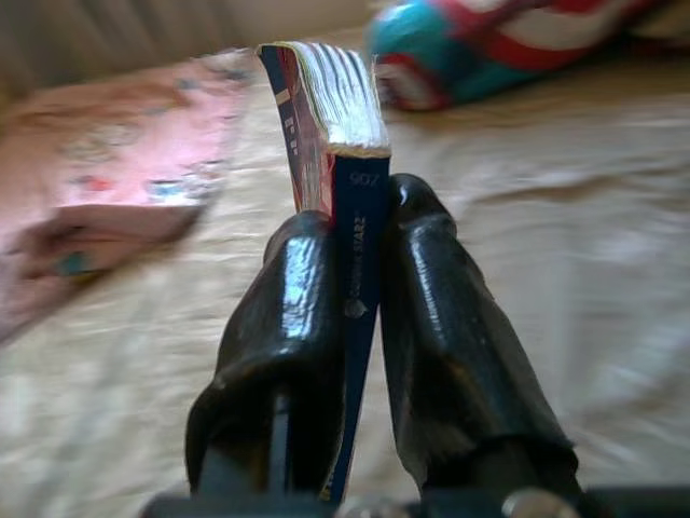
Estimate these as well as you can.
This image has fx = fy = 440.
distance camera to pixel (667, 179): 22.5 in
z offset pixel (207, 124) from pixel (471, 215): 12.7 in
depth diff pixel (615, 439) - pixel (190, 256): -11.4 in
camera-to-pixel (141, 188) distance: 31.0 in
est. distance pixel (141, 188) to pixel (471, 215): 23.1 in
